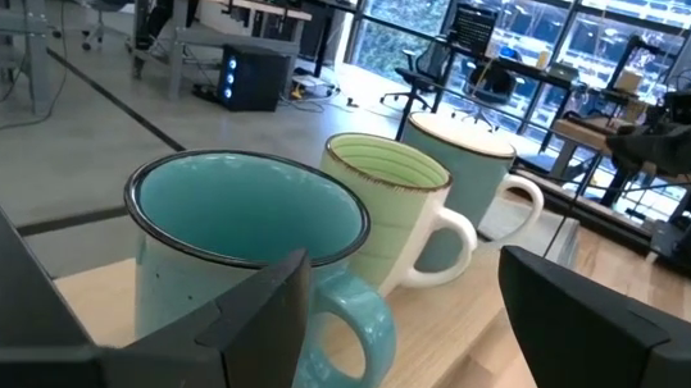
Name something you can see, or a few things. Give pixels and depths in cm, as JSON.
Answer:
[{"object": "teal mug", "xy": [227, 266], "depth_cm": 15.5}]

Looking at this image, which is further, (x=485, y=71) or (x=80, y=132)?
(x=485, y=71)

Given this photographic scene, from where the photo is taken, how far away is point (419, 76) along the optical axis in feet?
14.331

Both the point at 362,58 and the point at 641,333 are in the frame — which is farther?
the point at 362,58

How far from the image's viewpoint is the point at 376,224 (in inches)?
9.97

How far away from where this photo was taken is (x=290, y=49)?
3.999 metres

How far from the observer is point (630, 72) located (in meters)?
3.227

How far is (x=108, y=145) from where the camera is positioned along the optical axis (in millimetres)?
2365

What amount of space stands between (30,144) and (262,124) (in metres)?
1.523

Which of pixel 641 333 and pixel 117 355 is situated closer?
pixel 117 355

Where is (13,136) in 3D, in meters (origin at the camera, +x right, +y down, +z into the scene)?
(-1.712, -0.298, 2.200)

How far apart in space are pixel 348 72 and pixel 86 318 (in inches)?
197.04

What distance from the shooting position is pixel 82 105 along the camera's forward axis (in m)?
2.772

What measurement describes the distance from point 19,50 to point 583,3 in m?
4.740

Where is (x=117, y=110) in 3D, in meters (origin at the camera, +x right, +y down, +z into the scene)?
(-1.539, -0.564, 2.858)

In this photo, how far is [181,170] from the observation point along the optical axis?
0.702 ft

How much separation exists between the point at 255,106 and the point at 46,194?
208.0cm

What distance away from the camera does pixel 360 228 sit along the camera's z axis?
0.656 feet
